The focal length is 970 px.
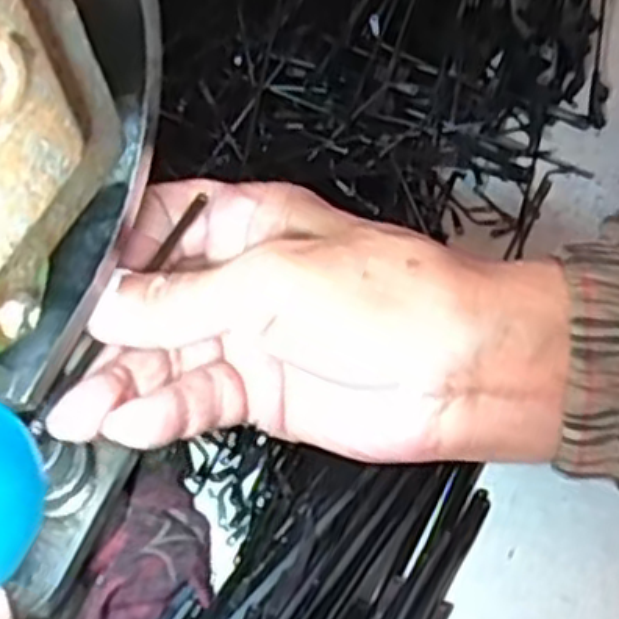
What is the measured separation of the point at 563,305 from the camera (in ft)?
0.850

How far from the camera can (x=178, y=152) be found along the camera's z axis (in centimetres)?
36.7

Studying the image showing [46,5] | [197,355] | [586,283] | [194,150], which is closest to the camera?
[46,5]

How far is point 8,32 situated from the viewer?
0.526 feet

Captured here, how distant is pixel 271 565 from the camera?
11.77 inches

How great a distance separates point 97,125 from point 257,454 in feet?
0.507

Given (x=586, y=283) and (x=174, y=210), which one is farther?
(x=174, y=210)

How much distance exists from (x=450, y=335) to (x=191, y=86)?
179mm

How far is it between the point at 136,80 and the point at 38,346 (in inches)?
2.80

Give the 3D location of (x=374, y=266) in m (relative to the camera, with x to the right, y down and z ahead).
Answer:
(0.017, -0.012, 0.258)

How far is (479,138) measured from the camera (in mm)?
384

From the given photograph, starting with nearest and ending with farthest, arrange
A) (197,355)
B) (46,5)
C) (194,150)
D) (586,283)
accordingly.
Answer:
(46,5), (586,283), (197,355), (194,150)

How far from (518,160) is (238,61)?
0.118 m

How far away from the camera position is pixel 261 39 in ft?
1.253

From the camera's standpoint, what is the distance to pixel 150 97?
252 mm

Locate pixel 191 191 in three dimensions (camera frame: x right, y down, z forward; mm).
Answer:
(-36, -37, 306)

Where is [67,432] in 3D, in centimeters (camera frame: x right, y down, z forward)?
(-6.0, 3.0, 25.3)

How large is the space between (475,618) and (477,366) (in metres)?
0.084

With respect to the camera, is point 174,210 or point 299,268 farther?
point 174,210

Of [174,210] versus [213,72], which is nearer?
[174,210]

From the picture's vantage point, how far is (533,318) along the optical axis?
257mm

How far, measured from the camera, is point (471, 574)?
29.9 centimetres
